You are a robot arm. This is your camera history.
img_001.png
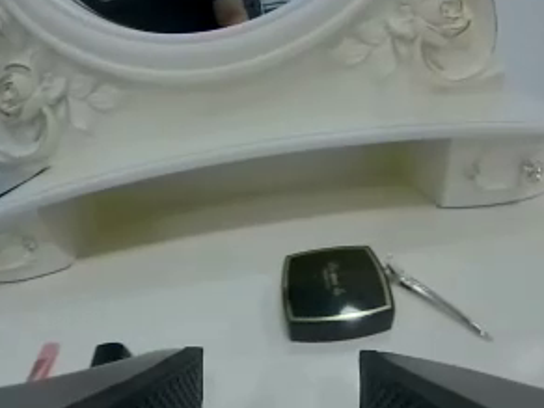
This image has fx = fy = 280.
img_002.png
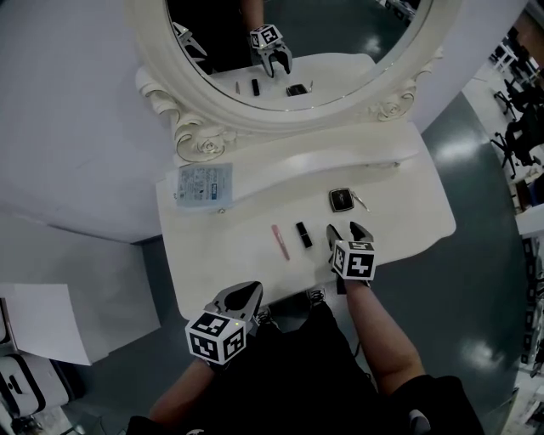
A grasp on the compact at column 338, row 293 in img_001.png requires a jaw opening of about 67 mm.
